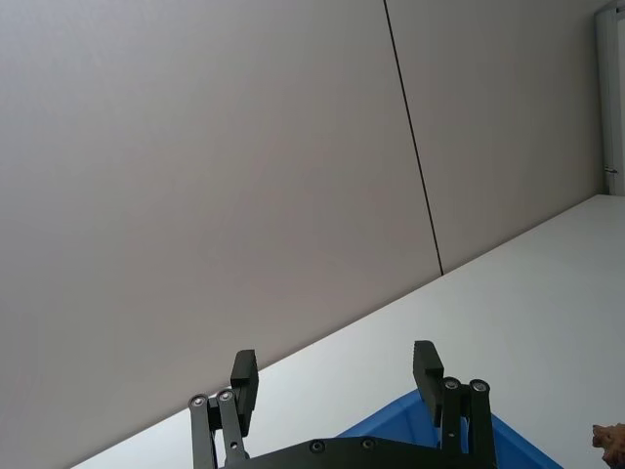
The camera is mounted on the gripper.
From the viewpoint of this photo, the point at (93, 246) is 18.3 in away.
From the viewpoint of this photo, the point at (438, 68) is 24.1 in away.
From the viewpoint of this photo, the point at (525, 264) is 25.1 in away.
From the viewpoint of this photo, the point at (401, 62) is 23.1 in away.
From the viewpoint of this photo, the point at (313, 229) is 22.7 in away.
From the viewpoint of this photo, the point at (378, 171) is 23.8 in away.
